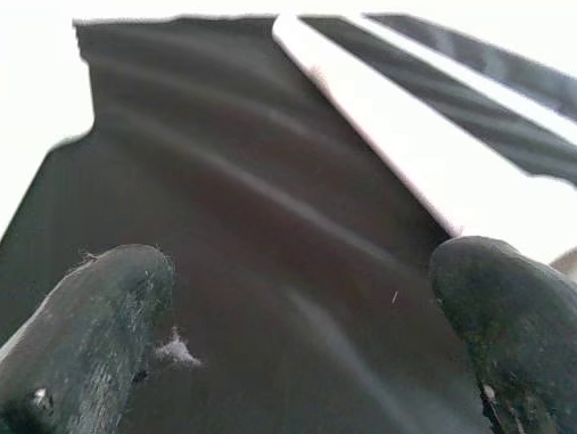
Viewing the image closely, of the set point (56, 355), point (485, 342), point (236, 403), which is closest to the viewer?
point (56, 355)

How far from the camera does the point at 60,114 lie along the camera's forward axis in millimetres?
264

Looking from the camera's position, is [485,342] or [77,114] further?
[77,114]

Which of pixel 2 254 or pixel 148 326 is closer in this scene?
pixel 148 326

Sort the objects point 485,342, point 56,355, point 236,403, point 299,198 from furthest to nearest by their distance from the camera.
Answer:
point 299,198 → point 236,403 → point 485,342 → point 56,355

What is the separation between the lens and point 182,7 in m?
0.514

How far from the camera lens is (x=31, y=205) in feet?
0.649

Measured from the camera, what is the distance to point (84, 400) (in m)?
0.060

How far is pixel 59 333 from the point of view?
0.201ft

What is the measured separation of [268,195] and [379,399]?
116 mm

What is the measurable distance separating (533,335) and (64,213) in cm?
18.7

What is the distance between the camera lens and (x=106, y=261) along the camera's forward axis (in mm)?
80

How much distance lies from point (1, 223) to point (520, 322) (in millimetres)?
188

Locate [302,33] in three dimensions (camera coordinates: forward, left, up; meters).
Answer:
(0.430, -0.012, 0.170)

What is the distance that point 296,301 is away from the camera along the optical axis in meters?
0.175

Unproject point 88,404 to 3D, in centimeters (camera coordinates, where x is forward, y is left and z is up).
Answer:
(6.1, 2.7, -2.6)

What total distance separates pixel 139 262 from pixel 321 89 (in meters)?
0.292

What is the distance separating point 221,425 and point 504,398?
0.084m

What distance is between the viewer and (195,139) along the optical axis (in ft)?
0.897

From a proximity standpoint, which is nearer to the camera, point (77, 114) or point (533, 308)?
point (533, 308)

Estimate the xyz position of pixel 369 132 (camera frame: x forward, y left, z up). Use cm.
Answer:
(27.5, -4.7, 5.0)

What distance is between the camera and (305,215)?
220mm

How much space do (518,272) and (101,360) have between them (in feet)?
0.218
